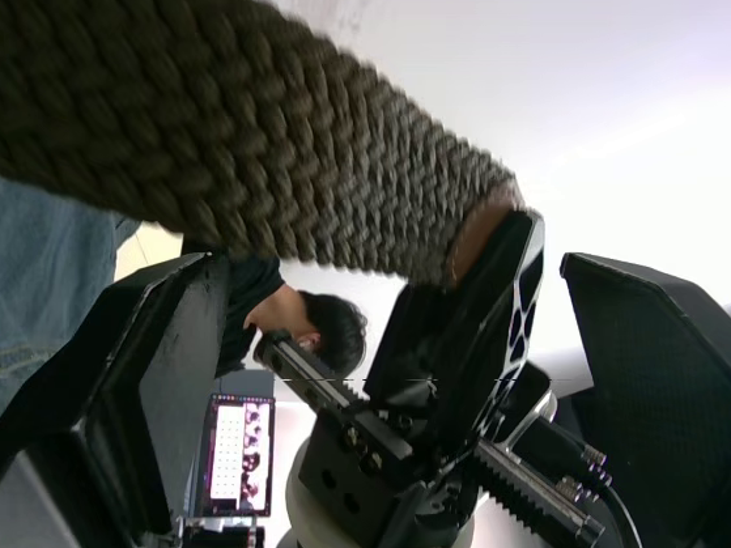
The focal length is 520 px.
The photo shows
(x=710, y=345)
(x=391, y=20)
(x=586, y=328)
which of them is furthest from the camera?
(x=391, y=20)

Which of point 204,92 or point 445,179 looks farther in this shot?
point 445,179

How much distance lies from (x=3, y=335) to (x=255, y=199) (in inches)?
7.67

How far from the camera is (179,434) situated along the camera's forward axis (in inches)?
3.01

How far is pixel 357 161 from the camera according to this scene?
8.7 centimetres

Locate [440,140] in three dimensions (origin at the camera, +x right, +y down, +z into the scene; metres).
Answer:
(0.015, -0.027, 0.104)

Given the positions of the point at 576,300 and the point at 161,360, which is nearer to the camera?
the point at 161,360

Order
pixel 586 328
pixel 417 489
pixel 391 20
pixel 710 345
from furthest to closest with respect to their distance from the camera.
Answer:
pixel 391 20
pixel 417 489
pixel 586 328
pixel 710 345

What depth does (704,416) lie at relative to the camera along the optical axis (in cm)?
6.7

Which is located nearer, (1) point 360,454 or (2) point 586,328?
(2) point 586,328

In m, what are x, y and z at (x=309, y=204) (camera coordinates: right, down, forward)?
(-0.009, -0.011, 0.084)

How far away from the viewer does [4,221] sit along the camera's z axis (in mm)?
210

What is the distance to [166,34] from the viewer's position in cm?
6.5

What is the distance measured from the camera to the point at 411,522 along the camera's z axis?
144 millimetres

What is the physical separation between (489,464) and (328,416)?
0.048 m

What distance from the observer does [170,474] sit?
73 mm

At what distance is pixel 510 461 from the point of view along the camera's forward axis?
14.8 centimetres

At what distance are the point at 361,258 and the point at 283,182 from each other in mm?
26

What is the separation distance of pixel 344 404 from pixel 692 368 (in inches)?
4.06

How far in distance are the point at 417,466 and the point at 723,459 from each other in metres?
0.085

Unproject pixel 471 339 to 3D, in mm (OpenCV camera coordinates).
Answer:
(25, 16, 125)

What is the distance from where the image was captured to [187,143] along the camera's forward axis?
0.072 m

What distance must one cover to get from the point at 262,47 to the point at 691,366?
7.2 cm
